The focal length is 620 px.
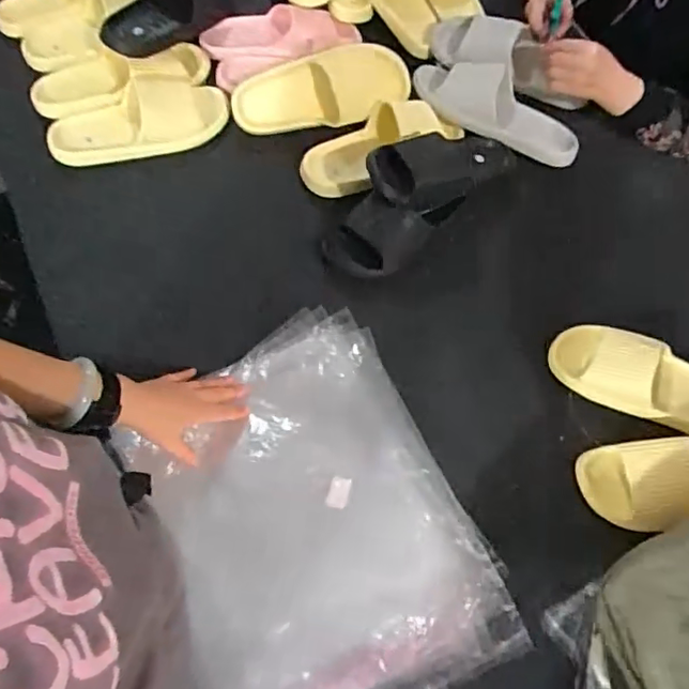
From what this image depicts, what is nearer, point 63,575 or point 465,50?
point 63,575

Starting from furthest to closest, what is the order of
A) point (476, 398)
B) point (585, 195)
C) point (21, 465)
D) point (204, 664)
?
point (585, 195), point (476, 398), point (204, 664), point (21, 465)

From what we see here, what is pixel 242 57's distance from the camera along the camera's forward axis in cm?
102.4

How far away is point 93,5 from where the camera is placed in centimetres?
103.0

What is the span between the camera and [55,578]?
0.339 meters

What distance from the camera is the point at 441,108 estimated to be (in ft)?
3.109

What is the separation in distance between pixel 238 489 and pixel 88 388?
0.215m

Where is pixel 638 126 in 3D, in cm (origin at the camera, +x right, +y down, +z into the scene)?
(46.0, -34.1, 96.7)

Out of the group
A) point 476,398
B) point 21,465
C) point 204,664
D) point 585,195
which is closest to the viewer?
point 21,465

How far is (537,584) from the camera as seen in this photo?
0.688 meters

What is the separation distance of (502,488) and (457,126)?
54.2 centimetres

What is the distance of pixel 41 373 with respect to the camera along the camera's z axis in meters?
0.549

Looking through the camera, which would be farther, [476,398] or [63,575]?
[476,398]

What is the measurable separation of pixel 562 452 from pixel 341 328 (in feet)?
1.043

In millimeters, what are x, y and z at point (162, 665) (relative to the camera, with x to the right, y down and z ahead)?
(-135, 238, 457)

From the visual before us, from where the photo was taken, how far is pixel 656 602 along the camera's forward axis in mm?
533

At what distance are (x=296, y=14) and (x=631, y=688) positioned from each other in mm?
1026

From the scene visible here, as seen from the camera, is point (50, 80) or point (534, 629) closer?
point (534, 629)

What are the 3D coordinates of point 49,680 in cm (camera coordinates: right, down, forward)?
(-13.7, 15.6, 28.6)

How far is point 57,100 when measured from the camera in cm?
96.2

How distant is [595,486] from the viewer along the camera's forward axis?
74.6cm

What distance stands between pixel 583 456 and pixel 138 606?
0.554m

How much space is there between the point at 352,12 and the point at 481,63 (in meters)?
0.244
